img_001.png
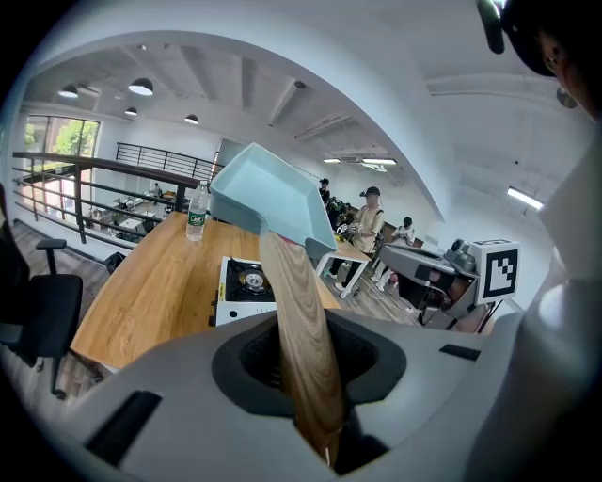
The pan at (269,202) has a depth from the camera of 217 millimeters.
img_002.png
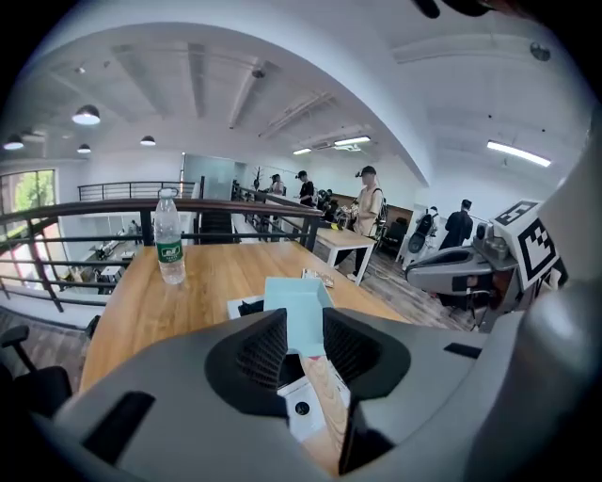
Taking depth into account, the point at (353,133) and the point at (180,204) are 4666 millimeters apart.
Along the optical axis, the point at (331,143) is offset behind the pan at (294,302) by 3543 millimeters.
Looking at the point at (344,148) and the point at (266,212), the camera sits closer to the point at (266,212).
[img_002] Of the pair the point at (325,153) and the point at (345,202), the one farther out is the point at (325,153).
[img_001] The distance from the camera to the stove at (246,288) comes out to 456 millimeters.
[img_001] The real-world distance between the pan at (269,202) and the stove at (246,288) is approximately 358 millimeters.
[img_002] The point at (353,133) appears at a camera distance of 3499 millimeters.
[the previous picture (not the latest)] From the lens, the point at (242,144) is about 4710 millimeters away.
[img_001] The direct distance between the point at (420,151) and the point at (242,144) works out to 5716 millimeters.
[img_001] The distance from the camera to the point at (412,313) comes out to 2342 millimeters.
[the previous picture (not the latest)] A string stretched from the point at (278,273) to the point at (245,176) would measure 186 millimeters.
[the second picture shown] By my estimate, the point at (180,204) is 656 millimeters from the camera.
